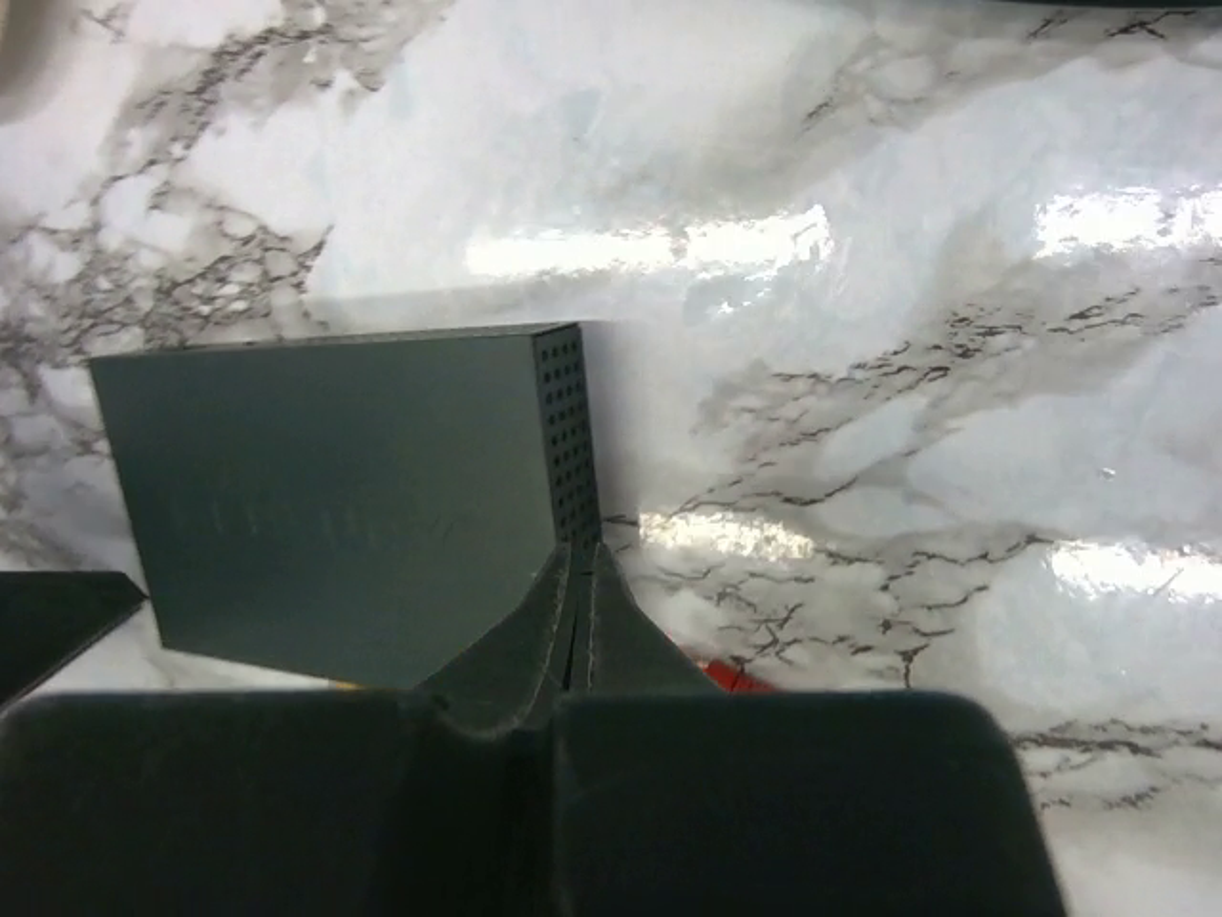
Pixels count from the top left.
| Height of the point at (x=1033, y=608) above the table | 0 mm |
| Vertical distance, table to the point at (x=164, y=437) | 25 mm |
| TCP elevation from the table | 46 mm |
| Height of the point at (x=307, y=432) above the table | 27 mm |
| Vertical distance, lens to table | 170 mm |
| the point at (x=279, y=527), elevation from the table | 26 mm |
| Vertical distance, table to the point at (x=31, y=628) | 46 mm |
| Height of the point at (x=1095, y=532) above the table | 0 mm |
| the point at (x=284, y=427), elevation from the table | 26 mm |
